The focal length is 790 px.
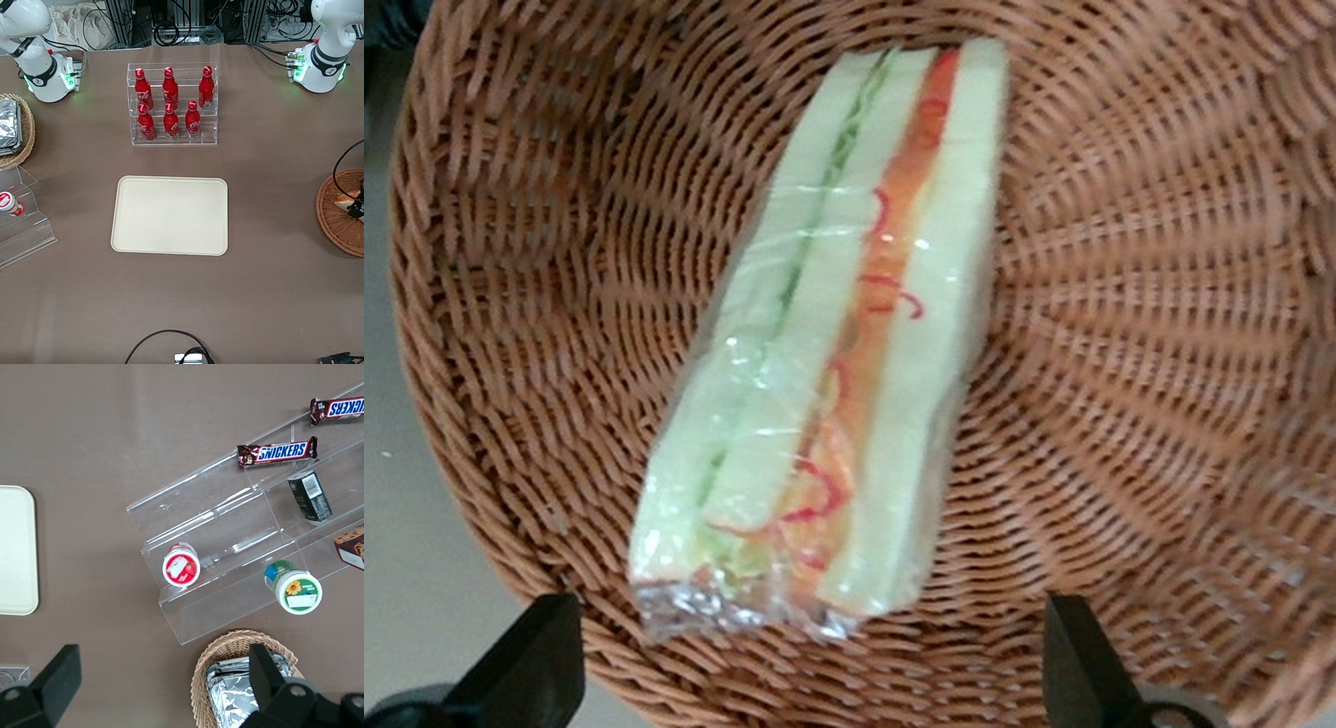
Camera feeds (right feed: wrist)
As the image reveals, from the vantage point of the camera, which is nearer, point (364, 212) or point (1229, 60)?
point (1229, 60)

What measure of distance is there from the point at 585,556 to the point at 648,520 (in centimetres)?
12.0

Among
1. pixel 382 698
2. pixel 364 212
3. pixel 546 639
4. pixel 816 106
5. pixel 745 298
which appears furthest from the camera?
pixel 382 698

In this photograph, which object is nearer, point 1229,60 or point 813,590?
point 813,590

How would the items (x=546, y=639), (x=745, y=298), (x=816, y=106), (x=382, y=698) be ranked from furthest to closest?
(x=382, y=698) > (x=816, y=106) > (x=745, y=298) > (x=546, y=639)

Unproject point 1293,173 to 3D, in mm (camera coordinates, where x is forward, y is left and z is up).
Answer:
(207, -121, 52)

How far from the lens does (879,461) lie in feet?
0.469

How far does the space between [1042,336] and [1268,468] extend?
73mm

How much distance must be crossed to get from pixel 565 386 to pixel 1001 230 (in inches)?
5.81

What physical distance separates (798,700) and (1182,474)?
135 mm

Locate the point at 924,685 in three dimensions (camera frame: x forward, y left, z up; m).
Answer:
(0.241, -0.023, -0.099)

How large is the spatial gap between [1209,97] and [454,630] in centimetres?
33.5

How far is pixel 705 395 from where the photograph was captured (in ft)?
0.493

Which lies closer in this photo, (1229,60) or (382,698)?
(1229,60)

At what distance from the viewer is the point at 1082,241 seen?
22.2cm

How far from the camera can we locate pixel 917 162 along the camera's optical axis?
0.592 feet

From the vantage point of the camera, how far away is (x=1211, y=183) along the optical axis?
21.1cm

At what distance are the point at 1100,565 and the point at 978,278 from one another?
115 mm

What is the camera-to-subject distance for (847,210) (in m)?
0.174

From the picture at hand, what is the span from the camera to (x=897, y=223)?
170 mm

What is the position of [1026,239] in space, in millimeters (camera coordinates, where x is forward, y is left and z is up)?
(225, -51, 36)

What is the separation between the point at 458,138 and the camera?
22.3cm

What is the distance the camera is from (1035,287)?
226mm
